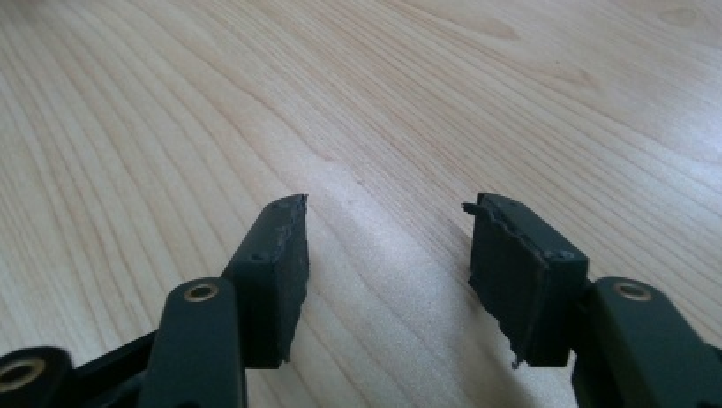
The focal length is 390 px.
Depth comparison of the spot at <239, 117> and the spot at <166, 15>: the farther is the spot at <166, 15>.
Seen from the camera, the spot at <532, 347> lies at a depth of seven centimetres.
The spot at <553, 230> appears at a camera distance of seven centimetres.
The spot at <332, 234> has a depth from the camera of twelve centimetres.
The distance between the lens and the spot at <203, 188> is thirteen centimetres.
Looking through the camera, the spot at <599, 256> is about eleven centimetres away.
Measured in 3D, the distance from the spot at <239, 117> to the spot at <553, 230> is eleven centimetres.
